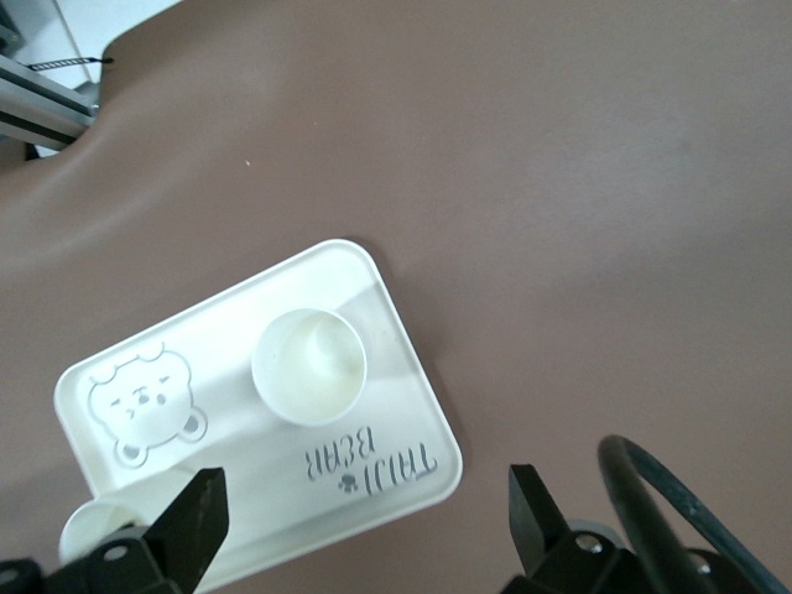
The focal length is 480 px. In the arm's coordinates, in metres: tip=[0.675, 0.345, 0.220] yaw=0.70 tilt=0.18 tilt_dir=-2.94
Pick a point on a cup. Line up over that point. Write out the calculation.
Cup: pixel (309, 355)
Going straight down, the gripper lands at: (428, 366)
Gap right in the image: about -0.096 m
Gap up in the image: about 0.009 m
Image right, in the arm's axes = (cos(yaw), sin(yaw)) = (cos(0.70), sin(0.70)) = (0.765, 0.644)
Image up, in the arm's axes = (-sin(yaw), cos(yaw)) = (-0.644, 0.765)
Move = gap right * image right + gap up * image up = -0.096 * (0.765, 0.644) + 0.009 * (-0.644, 0.765) = (-0.079, -0.055) m
New position = tip + move = (0.675, 0.345) + (-0.079, -0.055) = (0.596, 0.290) m
Distance to move = sqrt((-0.079)^2 + (-0.055)^2) = 0.096 m
Lined up to begin with (within 0.02 m)? 0.096 >= 0.02, so no
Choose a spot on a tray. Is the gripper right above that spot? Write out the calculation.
Tray: pixel (309, 488)
Going straight down, the gripper lands at: (428, 366)
Gap right in the image: about -0.098 m
Gap up in the image: about -0.101 m
Image right, in the arm's axes = (cos(yaw), sin(yaw)) = (cos(0.70), sin(0.70)) = (0.765, 0.644)
Image up, in the arm's axes = (-sin(yaw), cos(yaw)) = (-0.644, 0.765)
Move = gap right * image right + gap up * image up = -0.098 * (0.765, 0.644) + (-0.101) * (-0.644, 0.765) = (-0.010, -0.140) m
New position = tip + move = (0.675, 0.345) + (-0.010, -0.140) = (0.665, 0.205) m
Distance to move = sqrt((-0.010)^2 + (-0.140)^2) = 0.140 m
Lined up (within 0.02 m)? 0.140 >= 0.02, so no
